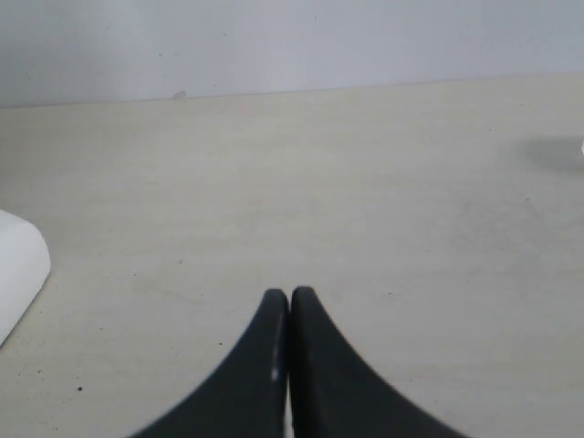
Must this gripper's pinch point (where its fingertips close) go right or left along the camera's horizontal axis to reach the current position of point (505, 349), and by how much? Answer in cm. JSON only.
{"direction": "right", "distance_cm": 14.4}

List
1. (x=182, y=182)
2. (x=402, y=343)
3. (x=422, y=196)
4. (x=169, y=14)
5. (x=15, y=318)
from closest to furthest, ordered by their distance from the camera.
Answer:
1. (x=402, y=343)
2. (x=15, y=318)
3. (x=422, y=196)
4. (x=182, y=182)
5. (x=169, y=14)

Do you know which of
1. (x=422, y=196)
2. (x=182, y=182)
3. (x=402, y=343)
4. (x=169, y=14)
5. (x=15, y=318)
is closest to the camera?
(x=402, y=343)

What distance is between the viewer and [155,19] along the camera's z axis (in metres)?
0.634

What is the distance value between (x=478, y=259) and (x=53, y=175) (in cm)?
47.9

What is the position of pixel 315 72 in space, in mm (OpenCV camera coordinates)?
(36, -190, 670)

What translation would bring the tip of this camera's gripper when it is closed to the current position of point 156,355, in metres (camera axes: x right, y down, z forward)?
(-0.096, 0.079, 0.205)

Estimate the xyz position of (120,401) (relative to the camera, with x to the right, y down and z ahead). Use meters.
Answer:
(-0.112, 0.133, 0.299)

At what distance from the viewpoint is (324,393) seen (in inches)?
2.77

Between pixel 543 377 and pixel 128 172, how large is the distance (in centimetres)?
45.8

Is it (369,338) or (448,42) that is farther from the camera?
(448,42)

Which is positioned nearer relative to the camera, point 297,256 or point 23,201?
point 297,256

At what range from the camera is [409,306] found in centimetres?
34.1

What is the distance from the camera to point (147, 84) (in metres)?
0.696

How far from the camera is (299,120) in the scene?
0.612 metres

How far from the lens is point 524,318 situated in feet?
1.062

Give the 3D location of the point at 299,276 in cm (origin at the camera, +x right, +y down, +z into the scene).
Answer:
(0.8, 6.3, 37.5)

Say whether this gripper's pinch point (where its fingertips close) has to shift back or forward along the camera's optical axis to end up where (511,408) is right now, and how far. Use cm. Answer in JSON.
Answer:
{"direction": "forward", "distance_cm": 15.3}

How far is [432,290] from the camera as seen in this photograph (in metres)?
0.351

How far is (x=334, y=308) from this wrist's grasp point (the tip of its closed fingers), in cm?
23.2

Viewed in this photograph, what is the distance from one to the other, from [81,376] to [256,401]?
30.1cm

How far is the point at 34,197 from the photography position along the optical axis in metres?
0.509

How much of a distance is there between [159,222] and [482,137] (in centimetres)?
38.1

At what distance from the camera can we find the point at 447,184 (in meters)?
0.465

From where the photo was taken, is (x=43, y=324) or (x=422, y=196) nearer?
(x=43, y=324)

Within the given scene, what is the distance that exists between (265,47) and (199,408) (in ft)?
2.089

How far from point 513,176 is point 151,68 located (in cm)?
51.8
